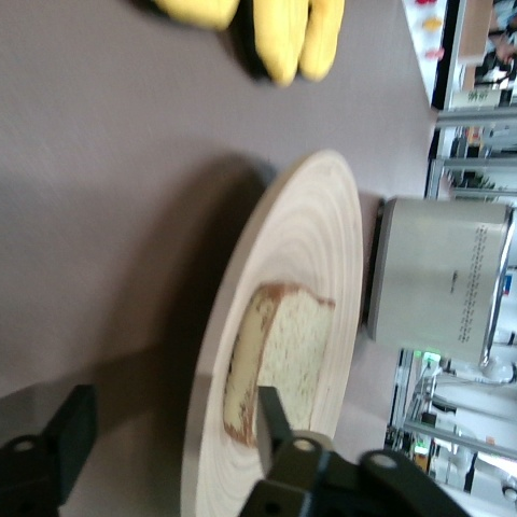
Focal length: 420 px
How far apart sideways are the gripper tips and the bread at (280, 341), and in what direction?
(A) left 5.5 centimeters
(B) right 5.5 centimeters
B
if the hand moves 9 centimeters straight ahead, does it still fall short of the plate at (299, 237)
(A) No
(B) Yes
B
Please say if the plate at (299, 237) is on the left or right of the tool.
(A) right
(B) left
A
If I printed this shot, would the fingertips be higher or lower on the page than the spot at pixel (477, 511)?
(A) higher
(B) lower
A
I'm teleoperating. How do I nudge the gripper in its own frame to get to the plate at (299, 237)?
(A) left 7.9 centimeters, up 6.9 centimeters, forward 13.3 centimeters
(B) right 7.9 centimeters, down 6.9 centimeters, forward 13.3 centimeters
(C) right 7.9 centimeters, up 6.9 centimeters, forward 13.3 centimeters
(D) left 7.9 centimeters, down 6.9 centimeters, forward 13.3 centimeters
C
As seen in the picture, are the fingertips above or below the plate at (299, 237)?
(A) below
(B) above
A
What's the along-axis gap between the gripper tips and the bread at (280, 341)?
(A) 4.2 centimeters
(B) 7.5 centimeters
B
